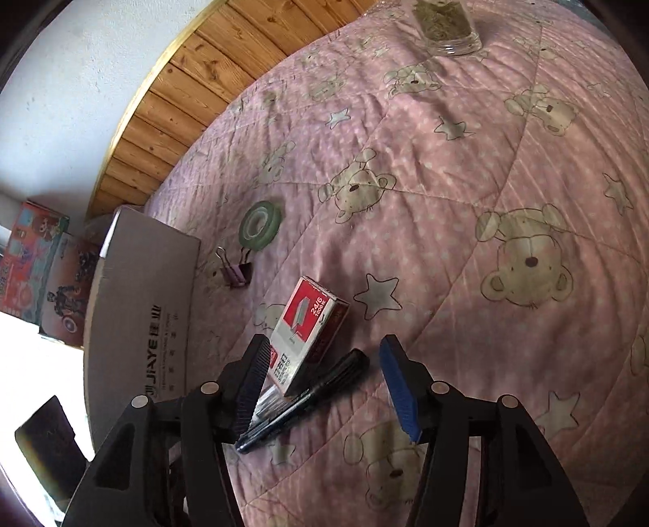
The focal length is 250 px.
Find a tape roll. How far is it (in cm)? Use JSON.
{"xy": [260, 223], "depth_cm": 22.2}
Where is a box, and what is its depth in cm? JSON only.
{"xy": [314, 313], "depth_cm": 14.1}
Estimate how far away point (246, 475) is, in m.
0.156
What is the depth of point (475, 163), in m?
0.125
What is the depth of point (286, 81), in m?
0.329
